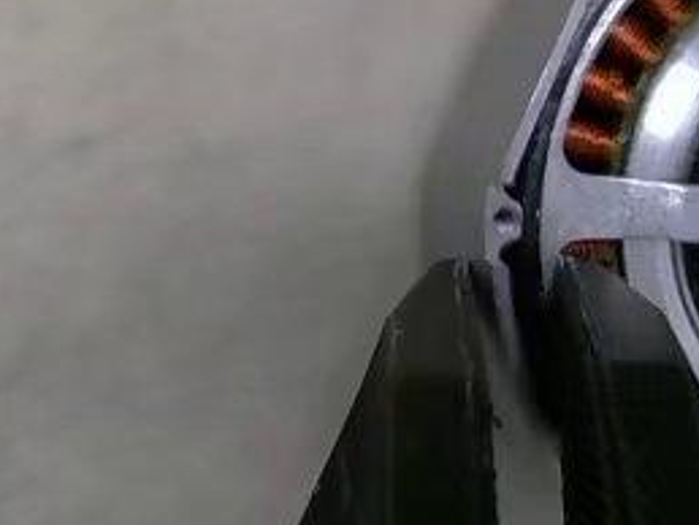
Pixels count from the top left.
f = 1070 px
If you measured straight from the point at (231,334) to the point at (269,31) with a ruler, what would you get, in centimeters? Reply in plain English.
The distance separating the point at (231,334) and the point at (269,31) is roughly 3.1 centimetres.
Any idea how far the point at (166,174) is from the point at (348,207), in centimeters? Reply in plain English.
From the point at (166,174) to the point at (348,207) it is 1.9 centimetres.
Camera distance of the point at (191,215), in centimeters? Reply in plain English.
The range from the camera to the point at (191,215) is 10.6 centimetres.
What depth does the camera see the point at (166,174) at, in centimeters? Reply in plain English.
The point at (166,174) has a depth from the camera of 10.5 centimetres.
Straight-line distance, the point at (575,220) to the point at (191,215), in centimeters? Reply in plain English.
In the real scene, the point at (575,220) and the point at (191,215) are separated by 3.7 centimetres, point to point.
